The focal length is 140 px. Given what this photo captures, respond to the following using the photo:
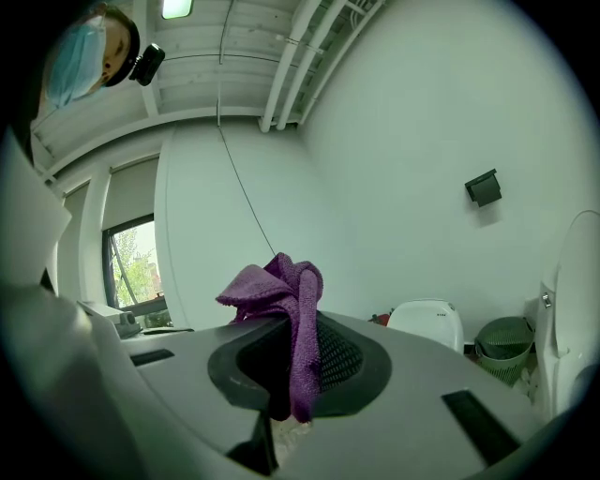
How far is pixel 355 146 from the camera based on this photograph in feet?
3.364

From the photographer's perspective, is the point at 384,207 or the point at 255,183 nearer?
the point at 384,207

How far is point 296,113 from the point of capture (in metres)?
1.407

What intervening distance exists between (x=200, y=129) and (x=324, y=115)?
53.28 inches

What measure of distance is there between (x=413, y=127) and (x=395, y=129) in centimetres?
13.4

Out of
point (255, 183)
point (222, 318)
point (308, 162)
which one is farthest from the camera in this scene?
point (308, 162)

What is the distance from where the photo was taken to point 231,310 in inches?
32.09

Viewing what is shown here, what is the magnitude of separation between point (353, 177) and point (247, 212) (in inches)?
37.20

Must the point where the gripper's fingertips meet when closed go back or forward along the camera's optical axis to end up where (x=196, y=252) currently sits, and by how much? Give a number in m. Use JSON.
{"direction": "forward", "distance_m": 0.730}

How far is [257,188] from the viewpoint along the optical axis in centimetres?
116.1

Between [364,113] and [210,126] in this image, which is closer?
[364,113]

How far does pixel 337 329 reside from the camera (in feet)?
0.244

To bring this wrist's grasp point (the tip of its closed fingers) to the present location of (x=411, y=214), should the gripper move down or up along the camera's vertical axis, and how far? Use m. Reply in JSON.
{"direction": "up", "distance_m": 0.212}

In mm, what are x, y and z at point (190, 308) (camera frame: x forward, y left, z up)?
(716, 719, -458)

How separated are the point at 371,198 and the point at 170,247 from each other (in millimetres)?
1544

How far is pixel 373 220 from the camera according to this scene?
1075 millimetres

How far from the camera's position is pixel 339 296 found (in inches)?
45.00

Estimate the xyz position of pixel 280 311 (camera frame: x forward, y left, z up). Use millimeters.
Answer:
(91, 15, -51)

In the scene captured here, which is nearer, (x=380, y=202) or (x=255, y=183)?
(x=380, y=202)

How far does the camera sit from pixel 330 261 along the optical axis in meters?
1.214

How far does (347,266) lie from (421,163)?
3.274 ft

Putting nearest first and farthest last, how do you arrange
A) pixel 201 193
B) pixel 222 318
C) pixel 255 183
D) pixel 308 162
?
pixel 222 318, pixel 201 193, pixel 255 183, pixel 308 162

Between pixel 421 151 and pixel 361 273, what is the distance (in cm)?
111.0

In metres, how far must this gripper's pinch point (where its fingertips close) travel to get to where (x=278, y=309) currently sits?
0.017

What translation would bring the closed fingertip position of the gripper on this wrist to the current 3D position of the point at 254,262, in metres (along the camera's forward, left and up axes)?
(0.867, 0.334, -0.126)

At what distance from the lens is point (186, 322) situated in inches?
26.48

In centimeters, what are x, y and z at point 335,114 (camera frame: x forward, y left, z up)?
(108.3, -31.6, 118.2)
